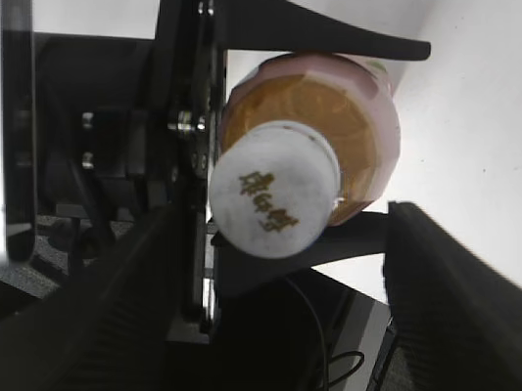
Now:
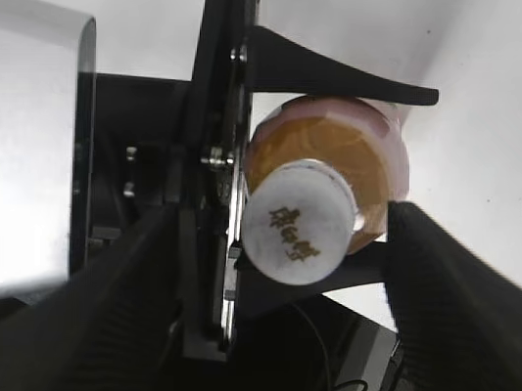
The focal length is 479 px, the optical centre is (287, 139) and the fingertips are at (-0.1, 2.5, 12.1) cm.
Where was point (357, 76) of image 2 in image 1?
[341, 29]
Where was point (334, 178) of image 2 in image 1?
[314, 139]
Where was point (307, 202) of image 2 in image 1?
[282, 164]
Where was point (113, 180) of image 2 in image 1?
[68, 150]
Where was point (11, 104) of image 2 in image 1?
out of view
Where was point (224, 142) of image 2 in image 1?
[195, 106]
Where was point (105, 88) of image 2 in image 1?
[58, 49]
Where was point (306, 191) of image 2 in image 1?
[280, 152]
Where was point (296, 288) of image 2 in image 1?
[273, 262]
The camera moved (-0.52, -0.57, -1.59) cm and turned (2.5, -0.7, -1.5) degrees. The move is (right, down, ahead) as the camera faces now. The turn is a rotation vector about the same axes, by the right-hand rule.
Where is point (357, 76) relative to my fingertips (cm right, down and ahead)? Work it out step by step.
Same point in image 1: (341, 29)
Lens distortion: small
With the camera's turn undone = (341, 29) rotated by (-2.5, 0.7, 1.5) degrees = (349, 52)
Shift in y = 52 - 76 = -24 px
Pixels from centre = 52 - 139 = -87 px
Depth = (focal length * move down - pixels from centre * move ahead) / shift = (479 * (-0.57) - (-87) * (-1.59)) / (-24) = (-273.03 - 138.33) / (-24) = -411.36 / (-24) = 17.1 cm
Right of the camera = (x - centre x) * depth / focal length = (357 - 287) * 17.1 / 479 = 2.5 cm
Down from the camera = (y - centre y) * depth / focal length = (76 - 139) * 17.1 / 479 = -2.2 cm
From the fingertips = (right, down, depth) - fingertips = (2.5, -2.2, 17.1) - (-0.1, 2.5, 12.1) = (2.6, -4.7, 5.0) cm
Between the fingers? no
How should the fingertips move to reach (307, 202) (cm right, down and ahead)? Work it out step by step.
Same point in image 1: (282, 164)
Lens distortion: small
With the camera's turn undone = (282, 164) rotated by (-2.5, 0.7, 1.5) degrees = (287, 185)
Shift in x = 287 - 307 = -20 px
Pixels from centre = 287 - 287 = 0 px
Depth = (focal length * move right - pixels from centre * move ahead) / shift = (479 * (-0.52) - 0 * (-1.59)) / (-20) = (-249.08 - 0) / (-20) = -249.08 / (-20) = 12.5 cm
Right of the camera = (x - centre x) * depth / focal length = (307 - 287) * 12.5 / 479 = 0.5 cm
Down from the camera = (y - centre y) * depth / focal length = (202 - 139) * 12.5 / 479 = 1.6 cm
From the fingertips = (right, down, depth) - fingertips = (0.5, 1.6, 12.5) - (-0.1, 2.5, 12.1) = (0.6, -0.9, 0.4) cm
Between the fingers? maybe
